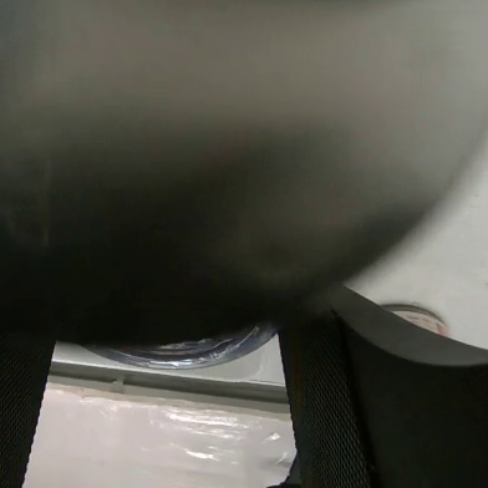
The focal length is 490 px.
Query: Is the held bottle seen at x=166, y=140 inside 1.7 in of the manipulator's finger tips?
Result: No.
